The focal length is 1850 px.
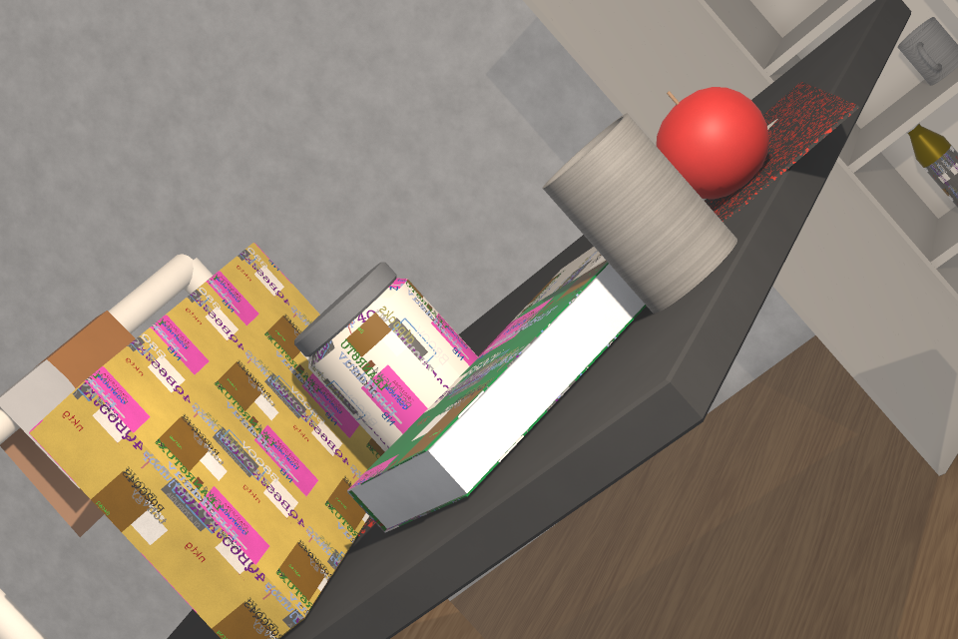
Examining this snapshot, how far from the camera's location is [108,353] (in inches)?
55.12

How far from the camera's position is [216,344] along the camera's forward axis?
1.219 meters

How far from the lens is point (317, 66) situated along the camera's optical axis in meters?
4.469

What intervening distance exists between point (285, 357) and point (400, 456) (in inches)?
9.28

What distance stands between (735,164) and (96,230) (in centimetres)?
381.3

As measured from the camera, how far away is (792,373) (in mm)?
4223

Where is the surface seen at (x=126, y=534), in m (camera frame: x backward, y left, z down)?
(-1.095, 0.209, 0.127)

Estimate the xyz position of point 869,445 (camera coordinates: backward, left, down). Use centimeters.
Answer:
(-338.3, -71.5, 23.1)

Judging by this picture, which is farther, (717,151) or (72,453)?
(717,151)

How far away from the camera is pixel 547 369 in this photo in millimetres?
1067

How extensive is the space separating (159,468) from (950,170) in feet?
7.668

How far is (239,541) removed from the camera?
1086 mm

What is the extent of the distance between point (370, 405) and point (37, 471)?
29.4 centimetres

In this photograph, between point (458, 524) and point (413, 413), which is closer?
point (458, 524)

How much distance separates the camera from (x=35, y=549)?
525.2 cm

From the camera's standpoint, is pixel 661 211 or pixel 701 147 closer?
pixel 661 211

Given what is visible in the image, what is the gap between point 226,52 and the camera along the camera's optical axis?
14.841 feet
